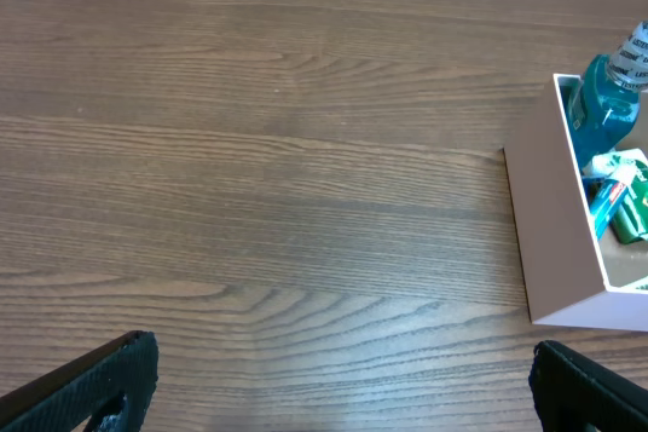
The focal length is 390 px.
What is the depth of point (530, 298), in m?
0.339
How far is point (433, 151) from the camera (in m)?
0.408
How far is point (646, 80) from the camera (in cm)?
25.4
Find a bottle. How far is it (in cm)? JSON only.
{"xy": [602, 105], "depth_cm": 27.1}
